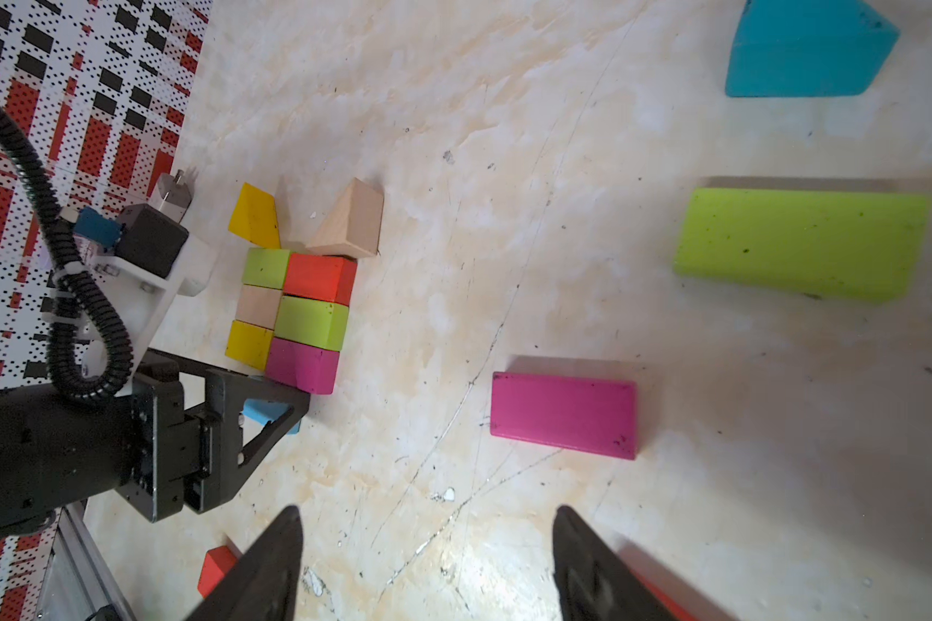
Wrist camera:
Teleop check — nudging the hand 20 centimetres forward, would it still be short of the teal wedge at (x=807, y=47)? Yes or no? No.
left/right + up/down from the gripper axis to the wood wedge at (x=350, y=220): It needs 4.6 centimetres left and 3.8 centimetres up.
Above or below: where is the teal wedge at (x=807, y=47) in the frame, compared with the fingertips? In the frame, the teal wedge at (x=807, y=47) is above the fingertips.
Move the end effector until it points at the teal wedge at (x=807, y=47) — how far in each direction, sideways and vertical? 12.8 centimetres right and 11.0 centimetres up to line up with the teal wedge at (x=807, y=47).
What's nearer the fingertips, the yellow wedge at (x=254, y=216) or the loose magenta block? The answer is the loose magenta block.
